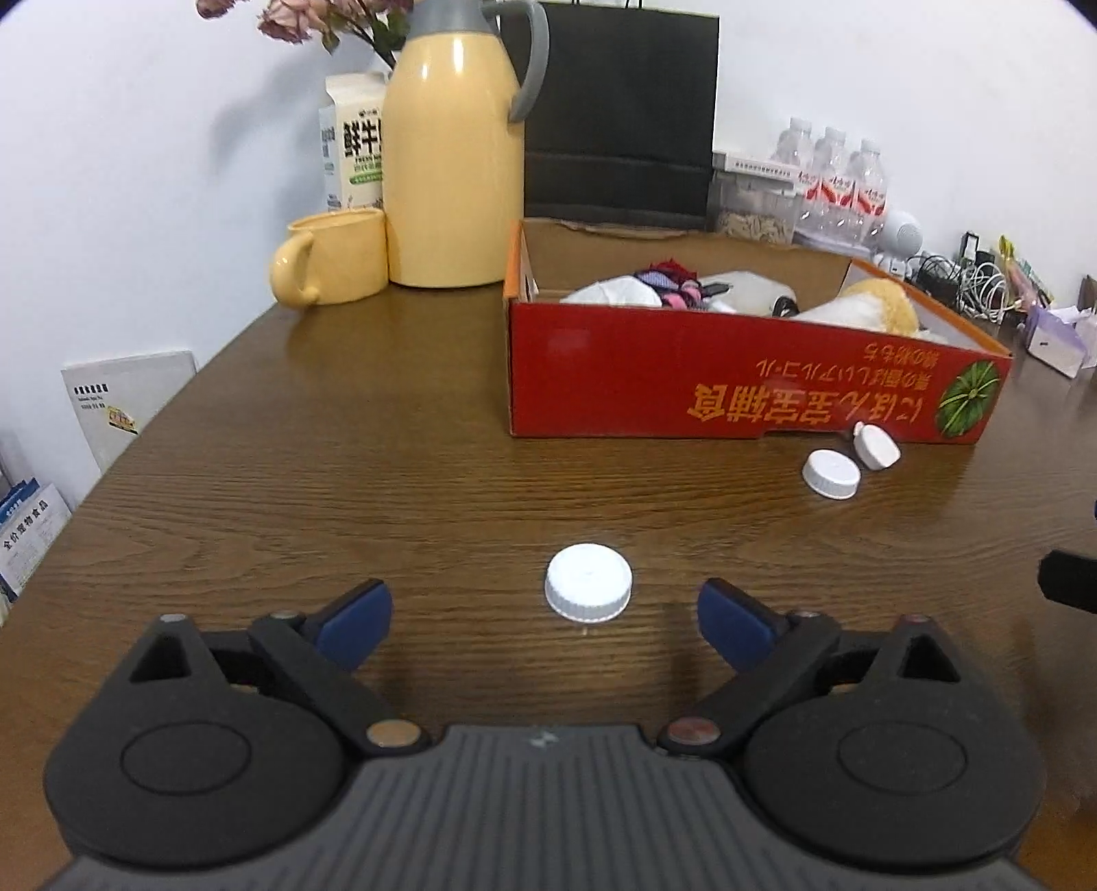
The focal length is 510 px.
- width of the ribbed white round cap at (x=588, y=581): 3 cm.
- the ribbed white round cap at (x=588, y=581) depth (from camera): 17 cm.
